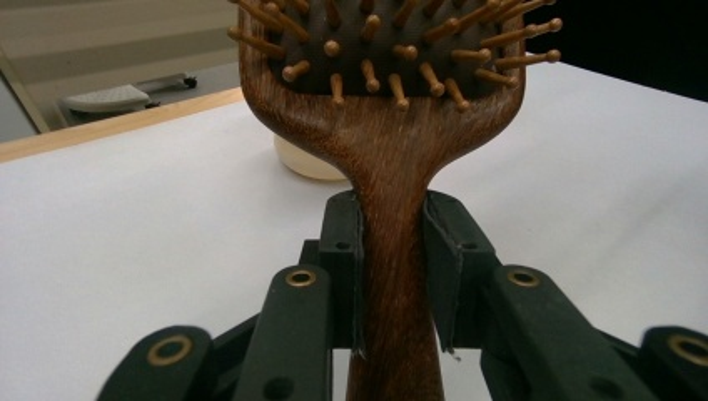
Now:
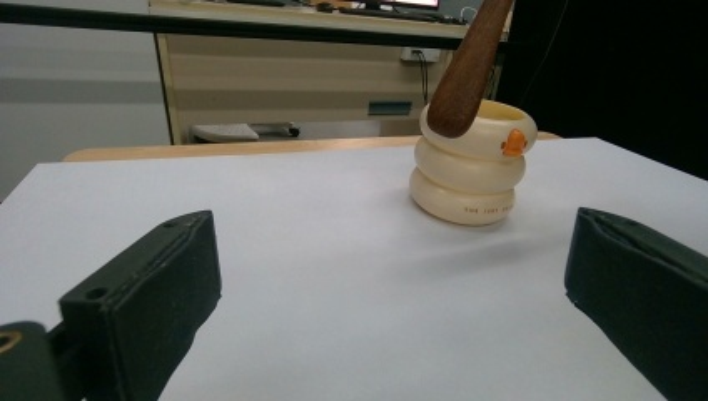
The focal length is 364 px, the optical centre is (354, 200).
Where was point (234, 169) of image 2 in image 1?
[57, 169]
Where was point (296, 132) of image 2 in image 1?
[193, 83]
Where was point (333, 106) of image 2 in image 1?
[221, 46]
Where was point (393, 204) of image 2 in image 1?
[259, 172]
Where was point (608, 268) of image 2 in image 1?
on the gripper
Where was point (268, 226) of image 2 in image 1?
[97, 241]
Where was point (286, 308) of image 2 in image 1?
[113, 354]
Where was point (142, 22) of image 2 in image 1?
out of view
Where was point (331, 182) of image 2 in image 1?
[186, 159]
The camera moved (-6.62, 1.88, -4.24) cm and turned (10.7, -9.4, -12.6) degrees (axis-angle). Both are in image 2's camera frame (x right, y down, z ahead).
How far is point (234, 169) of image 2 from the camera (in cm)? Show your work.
Match in image 1: (57, 169)
Lens distortion: small
Without the rotation = (57, 169) rotated by (-10.7, 9.4, 12.6) degrees = (153, 186)
Disparity in x = 153 − 234 = -81 px
Pixels from centre = 153 − 354 = -201 px
Depth = (focal length × move right − pixels from centre × move ahead) ÷ disparity = (364 × (-6.62) − (-201) × (-4.24)) ÷ (-81) = (-2409.68 − 852.24) ÷ (-81) = -3261.92 ÷ (-81) = 40.3 cm
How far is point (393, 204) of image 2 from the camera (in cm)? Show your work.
Match in image 1: (259, 172)
Lens distortion: small
Without the rotation = (259, 172) rotated by (-10.7, 9.4, 12.6) degrees = (321, 227)
Disparity in x = 321 − 393 = -72 px
Pixels from centre = 321 − 354 = -33 px
Depth = (focal length × move right − pixels from centre × move ahead) ÷ disparity = (364 × (-6.62) − (-33) × (-4.24)) ÷ (-72) = (-2409.68 − 139.92) ÷ (-72) = -2549.6 ÷ (-72) = 35.4 cm
